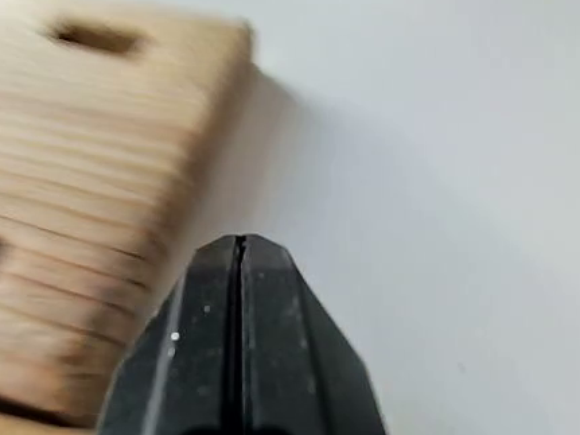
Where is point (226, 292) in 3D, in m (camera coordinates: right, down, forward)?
(-0.011, 0.013, 0.070)

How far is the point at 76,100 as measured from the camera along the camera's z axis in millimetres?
115

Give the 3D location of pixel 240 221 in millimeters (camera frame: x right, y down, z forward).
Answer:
(-15, 1, 119)

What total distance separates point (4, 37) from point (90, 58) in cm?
3.2

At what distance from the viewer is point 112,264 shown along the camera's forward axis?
9.0cm

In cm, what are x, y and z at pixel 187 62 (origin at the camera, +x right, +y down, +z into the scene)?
(-3.2, -4.8, 12.6)

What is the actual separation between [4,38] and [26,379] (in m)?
0.111

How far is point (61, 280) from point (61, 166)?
33 millimetres

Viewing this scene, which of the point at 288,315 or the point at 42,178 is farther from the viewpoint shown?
the point at 42,178

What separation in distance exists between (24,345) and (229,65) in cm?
9.6

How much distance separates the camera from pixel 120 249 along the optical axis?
0.303 ft

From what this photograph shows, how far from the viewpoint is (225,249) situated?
8.5cm

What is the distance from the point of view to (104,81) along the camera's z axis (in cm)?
11.9

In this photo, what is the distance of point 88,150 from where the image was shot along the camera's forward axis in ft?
0.348

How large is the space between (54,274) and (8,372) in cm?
2.1

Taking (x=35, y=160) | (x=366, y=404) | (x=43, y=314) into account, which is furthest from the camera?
(x=35, y=160)

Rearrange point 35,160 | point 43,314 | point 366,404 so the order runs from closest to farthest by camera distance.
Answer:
1. point 366,404
2. point 43,314
3. point 35,160

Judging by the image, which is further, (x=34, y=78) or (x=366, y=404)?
(x=34, y=78)

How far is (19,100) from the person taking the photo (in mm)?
113

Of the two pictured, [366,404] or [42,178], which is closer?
[366,404]

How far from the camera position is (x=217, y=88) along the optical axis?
0.123 meters

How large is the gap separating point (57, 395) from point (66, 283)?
23 millimetres

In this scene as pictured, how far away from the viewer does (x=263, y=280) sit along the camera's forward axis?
7.1 cm
